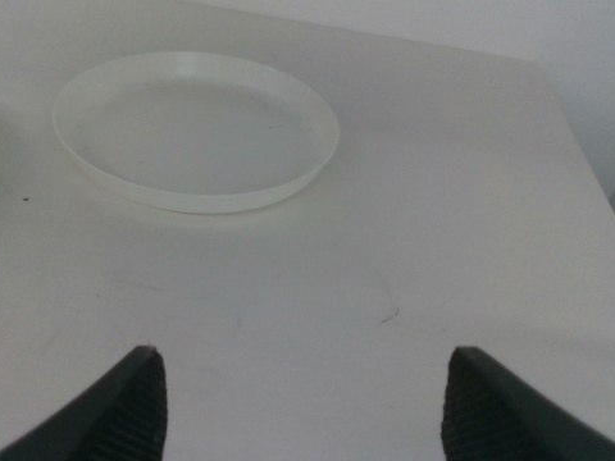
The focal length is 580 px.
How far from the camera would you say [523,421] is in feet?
0.29

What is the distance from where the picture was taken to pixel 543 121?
19.67 inches

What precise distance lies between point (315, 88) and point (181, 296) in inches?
9.94

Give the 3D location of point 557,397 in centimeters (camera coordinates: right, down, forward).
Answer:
(11.9, 8.0, 28.5)

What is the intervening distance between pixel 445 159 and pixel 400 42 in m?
0.20

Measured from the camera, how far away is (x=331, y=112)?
1.361ft

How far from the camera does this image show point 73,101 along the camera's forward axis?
0.39 meters

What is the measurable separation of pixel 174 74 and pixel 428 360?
0.29m

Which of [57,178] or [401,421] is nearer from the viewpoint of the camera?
[401,421]

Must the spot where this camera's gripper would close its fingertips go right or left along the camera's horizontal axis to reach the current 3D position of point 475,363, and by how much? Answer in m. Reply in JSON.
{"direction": "right", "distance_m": 0.030}

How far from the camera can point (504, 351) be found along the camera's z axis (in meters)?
0.30

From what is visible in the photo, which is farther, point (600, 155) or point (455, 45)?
point (600, 155)

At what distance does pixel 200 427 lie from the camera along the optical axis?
24.2 centimetres

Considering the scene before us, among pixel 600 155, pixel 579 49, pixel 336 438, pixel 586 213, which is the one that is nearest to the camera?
pixel 336 438

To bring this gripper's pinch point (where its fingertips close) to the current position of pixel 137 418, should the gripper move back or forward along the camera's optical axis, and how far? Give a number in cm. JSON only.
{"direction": "back", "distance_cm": 2.4}

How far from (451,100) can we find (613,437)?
30.8 centimetres

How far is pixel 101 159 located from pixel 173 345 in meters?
0.15

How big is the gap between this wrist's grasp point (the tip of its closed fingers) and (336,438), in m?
0.14

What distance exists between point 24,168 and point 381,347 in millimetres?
236

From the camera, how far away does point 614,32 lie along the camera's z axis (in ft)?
1.90

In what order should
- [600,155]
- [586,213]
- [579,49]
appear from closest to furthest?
[586,213] < [579,49] < [600,155]

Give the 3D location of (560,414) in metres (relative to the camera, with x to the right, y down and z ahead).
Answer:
(0.039, 0.028, 0.091)

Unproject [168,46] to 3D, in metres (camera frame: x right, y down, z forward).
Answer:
(-0.120, -0.158, 0.495)

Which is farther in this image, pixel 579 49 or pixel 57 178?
pixel 579 49

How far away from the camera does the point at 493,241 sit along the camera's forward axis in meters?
0.37

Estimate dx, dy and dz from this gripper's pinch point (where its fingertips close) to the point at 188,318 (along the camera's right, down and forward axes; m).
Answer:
(-0.059, 0.012, 0.165)

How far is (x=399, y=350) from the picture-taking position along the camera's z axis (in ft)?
0.95
